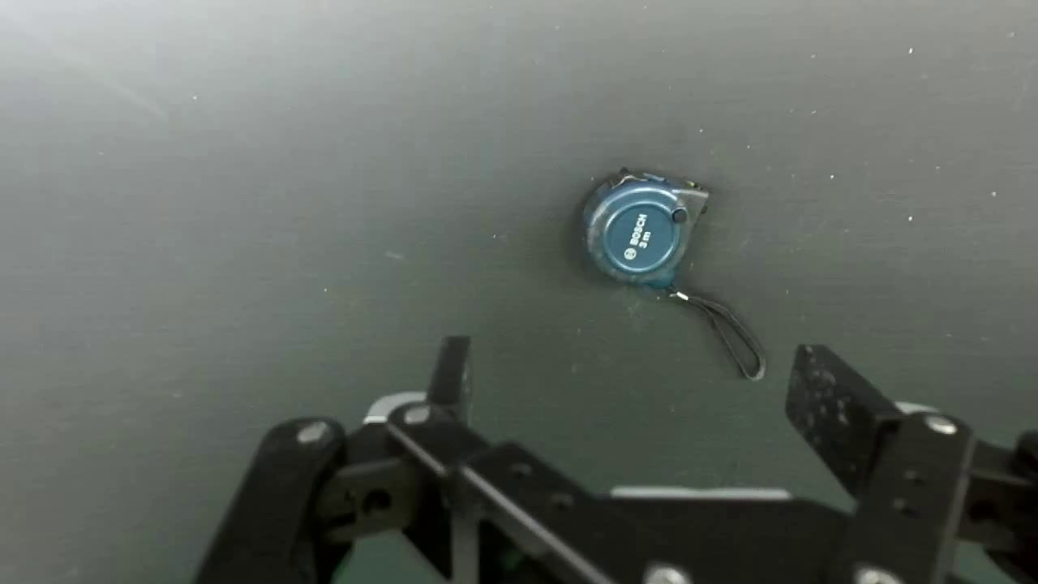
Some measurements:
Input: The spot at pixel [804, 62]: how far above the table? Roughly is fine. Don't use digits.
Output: Zero millimetres.
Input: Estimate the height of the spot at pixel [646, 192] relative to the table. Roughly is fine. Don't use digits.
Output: Thirty-three millimetres.
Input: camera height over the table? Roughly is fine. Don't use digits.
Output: Three hundred forty-seven millimetres.
